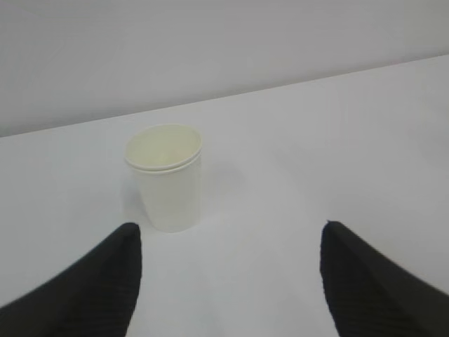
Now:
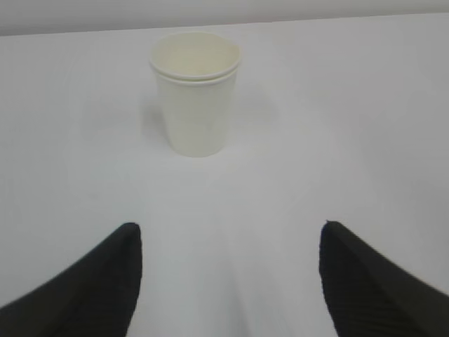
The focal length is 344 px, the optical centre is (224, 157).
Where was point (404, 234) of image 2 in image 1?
hidden
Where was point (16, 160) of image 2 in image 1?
[11, 261]
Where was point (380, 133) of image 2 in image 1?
[338, 186]
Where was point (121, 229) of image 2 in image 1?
on the gripper
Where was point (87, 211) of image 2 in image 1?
hidden
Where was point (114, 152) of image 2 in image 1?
[100, 240]
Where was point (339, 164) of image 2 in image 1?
[304, 221]
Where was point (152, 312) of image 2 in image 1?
out of view
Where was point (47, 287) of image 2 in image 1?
on the gripper
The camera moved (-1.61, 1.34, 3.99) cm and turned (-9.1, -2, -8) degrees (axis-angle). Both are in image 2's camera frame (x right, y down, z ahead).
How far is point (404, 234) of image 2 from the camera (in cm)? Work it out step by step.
Match in image 1: hidden, so can't triangulate
Estimated depth: about 25.4 cm
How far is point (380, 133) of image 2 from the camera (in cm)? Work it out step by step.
Match in image 1: (338, 186)
Lens distortion: small
Without the rotation = (338, 186) rotated by (9.1, 2, 8) degrees = (350, 148)
Parallax in x = 350 - 380 = -30 px
Pixels from centre = 350 - 224 = 126 px
Depth = (focal length * move right - pixels from centre * move ahead) / parallax = (344 * (-1.61) - 126 * 3.99) / (-30) = (-553.84 - 502.74) / (-30) = -1056.58 / (-30) = 35.2 cm
